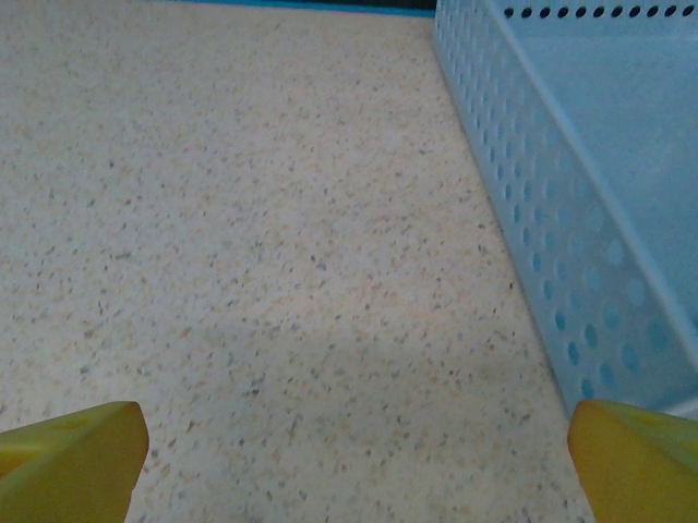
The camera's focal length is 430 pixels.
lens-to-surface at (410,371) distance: 7.2 inches
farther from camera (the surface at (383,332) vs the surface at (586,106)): the surface at (586,106)
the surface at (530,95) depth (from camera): 7.0 inches
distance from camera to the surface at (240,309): 7.9 inches
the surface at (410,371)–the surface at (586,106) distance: 9.4 inches
